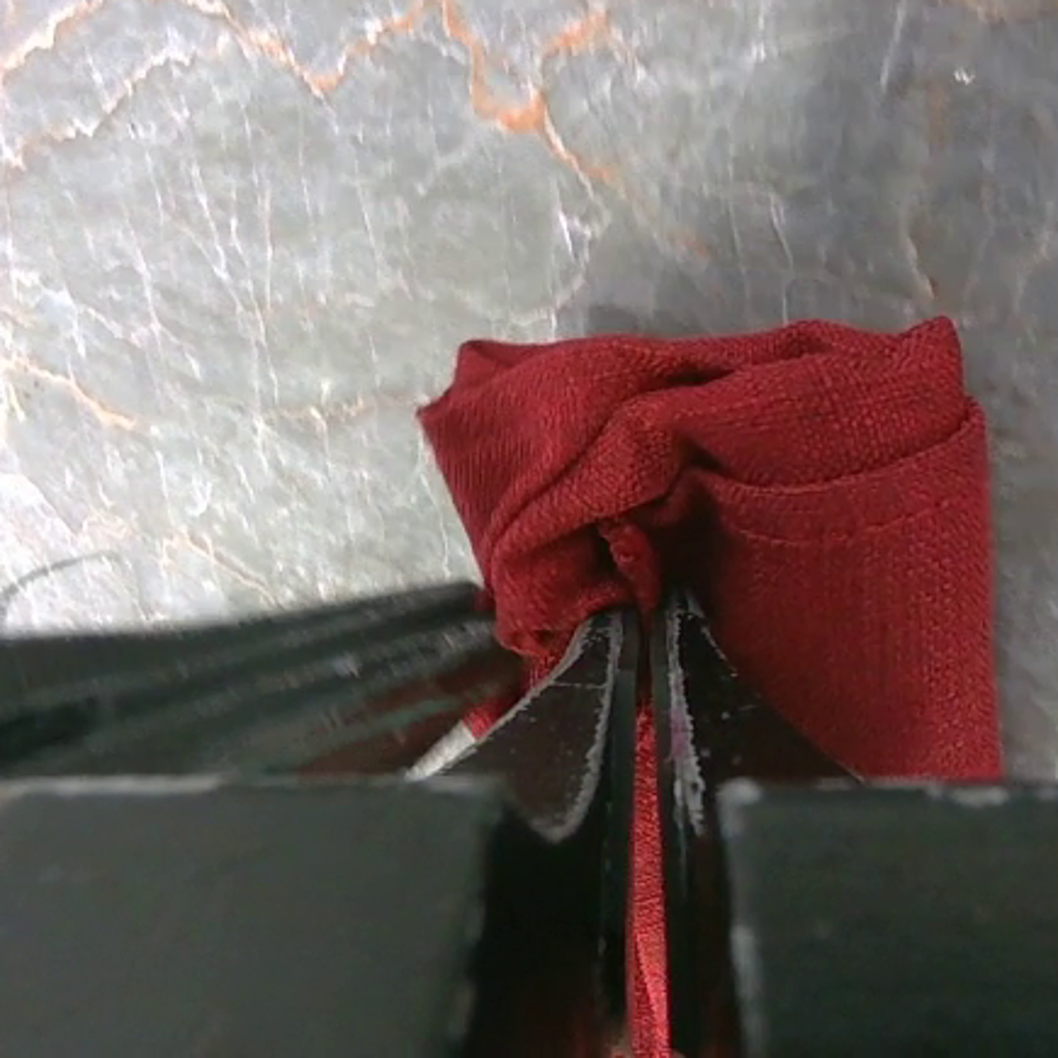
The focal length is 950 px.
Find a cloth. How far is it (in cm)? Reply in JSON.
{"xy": [794, 473], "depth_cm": 11.9}
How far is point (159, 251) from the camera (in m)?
0.223
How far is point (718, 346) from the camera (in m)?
0.130
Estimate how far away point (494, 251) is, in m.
0.162
